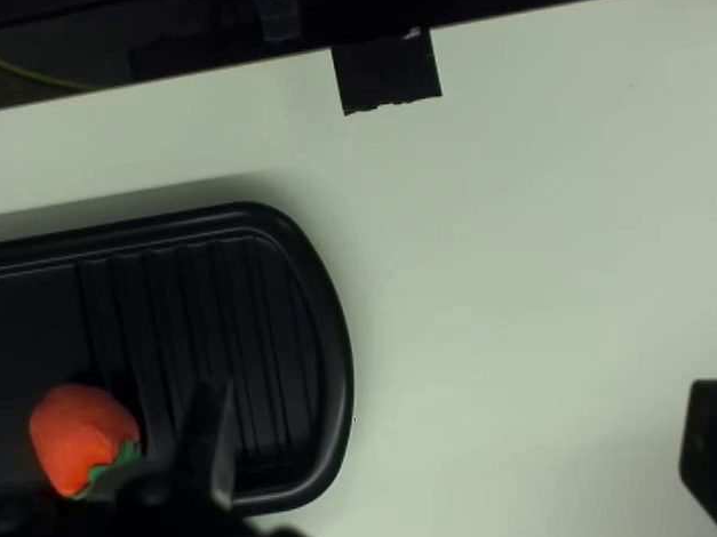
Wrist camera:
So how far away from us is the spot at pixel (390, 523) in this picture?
43.8 cm
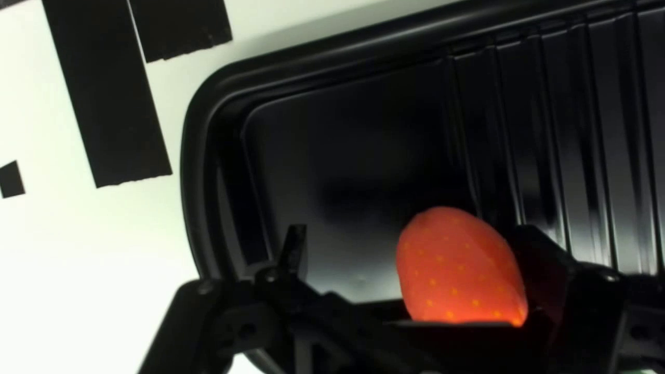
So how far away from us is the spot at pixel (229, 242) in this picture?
18.6 cm
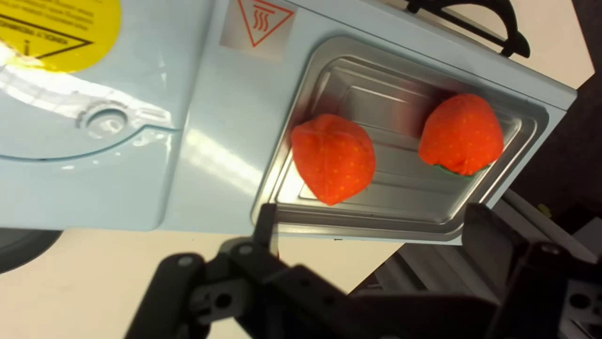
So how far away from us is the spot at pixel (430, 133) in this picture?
24.7 cm
